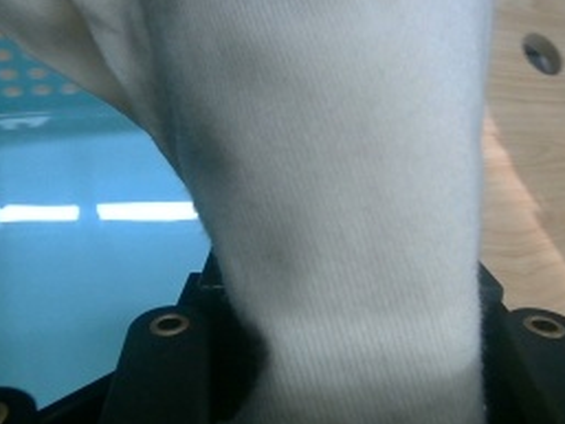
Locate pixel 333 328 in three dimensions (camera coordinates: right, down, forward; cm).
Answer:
(0.7, 1.6, 6.5)

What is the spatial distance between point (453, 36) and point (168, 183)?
258 mm

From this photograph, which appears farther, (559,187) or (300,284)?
(559,187)

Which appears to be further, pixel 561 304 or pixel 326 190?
pixel 561 304

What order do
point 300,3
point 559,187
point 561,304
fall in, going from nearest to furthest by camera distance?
point 300,3, point 561,304, point 559,187

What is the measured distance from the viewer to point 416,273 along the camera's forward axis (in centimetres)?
6.4

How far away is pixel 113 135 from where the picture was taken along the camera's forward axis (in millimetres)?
301

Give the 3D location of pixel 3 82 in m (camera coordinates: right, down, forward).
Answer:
(-0.153, -0.071, 0.258)

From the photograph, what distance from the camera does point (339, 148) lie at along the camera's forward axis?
0.205ft

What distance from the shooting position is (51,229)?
0.895ft

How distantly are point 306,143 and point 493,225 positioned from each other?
14.11 inches

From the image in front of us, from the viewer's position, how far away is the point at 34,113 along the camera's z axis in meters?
0.286

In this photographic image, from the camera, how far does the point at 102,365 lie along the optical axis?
0.851 feet

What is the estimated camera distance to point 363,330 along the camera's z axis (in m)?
0.064

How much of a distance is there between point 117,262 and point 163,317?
0.713 feet

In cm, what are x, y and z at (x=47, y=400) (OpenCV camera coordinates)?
(-12.2, 9.8, 24.6)

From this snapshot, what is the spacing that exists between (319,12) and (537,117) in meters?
0.448

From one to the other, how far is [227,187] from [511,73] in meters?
0.458

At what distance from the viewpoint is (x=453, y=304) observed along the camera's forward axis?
2.57 inches

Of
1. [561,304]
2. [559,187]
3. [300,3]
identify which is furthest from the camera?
[559,187]

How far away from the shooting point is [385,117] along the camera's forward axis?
62 millimetres

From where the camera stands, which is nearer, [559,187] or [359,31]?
[359,31]
